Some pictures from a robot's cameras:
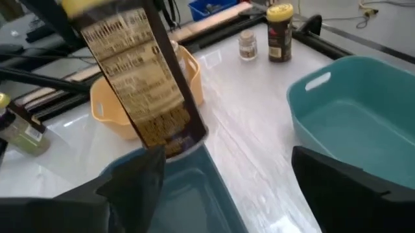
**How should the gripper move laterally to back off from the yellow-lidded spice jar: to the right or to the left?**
Left

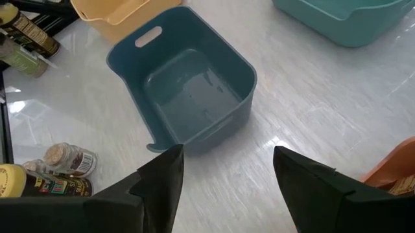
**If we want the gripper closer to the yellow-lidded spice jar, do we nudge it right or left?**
Left

